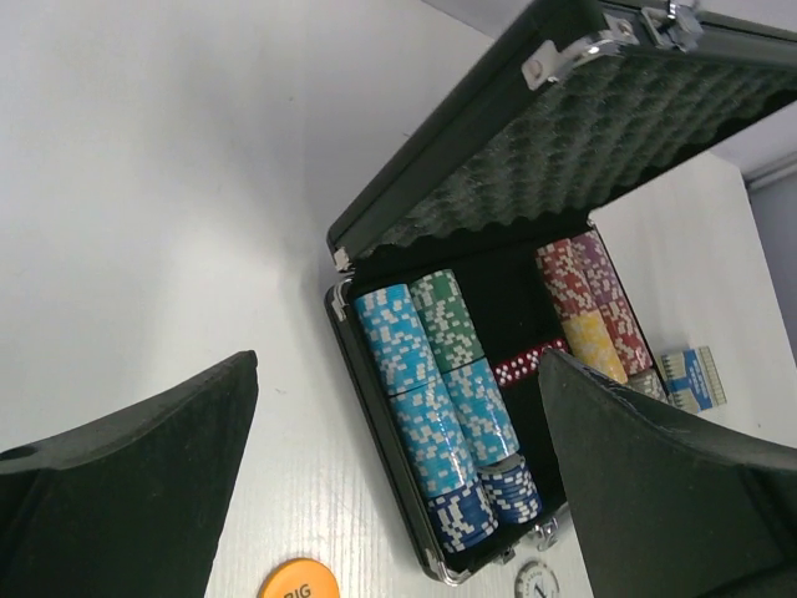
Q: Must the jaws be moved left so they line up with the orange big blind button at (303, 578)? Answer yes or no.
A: yes
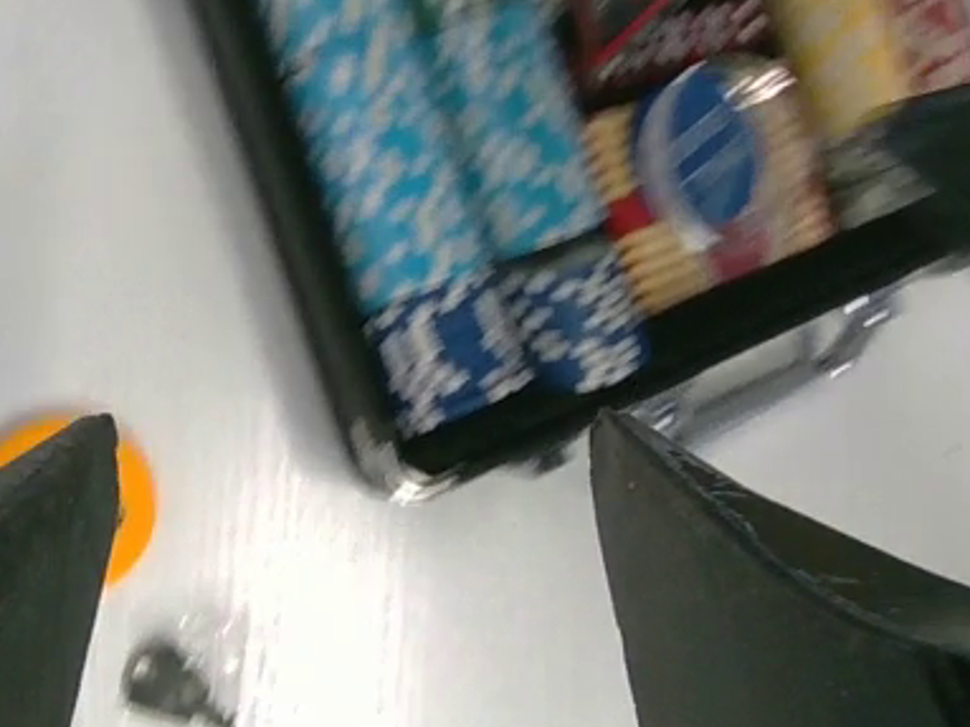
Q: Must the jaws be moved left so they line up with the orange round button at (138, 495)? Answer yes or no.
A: yes
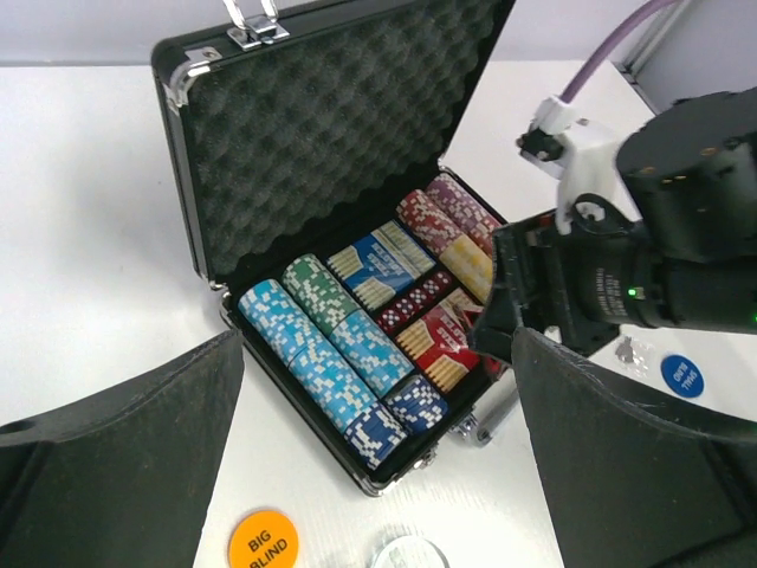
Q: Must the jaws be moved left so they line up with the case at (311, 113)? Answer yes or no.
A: yes
